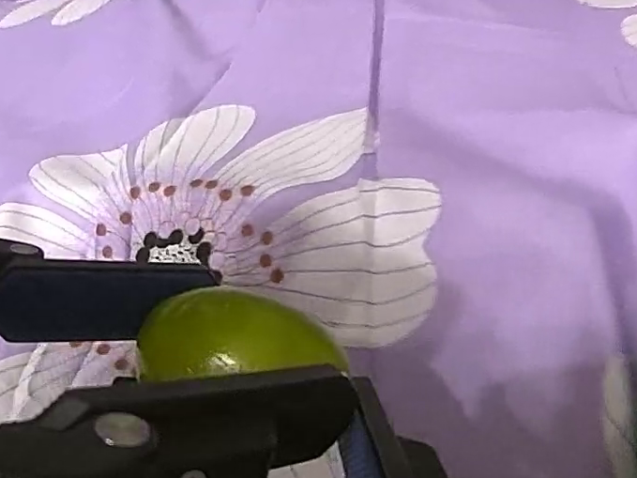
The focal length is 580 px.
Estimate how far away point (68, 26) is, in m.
0.49
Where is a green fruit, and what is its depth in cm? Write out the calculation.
Position in the image: (205, 331)
Opposite edges: (138, 336), (323, 328)
Apparent span = √((323 - 138)² + (336 - 328)²) = 185 px
Actual span ≈ 3.8 cm
Distance from the camera = focal length × actual span / apparent span = 580 × 3.8 / 185 = 11.9 cm
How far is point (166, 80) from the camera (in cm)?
36.3
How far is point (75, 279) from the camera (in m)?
0.12
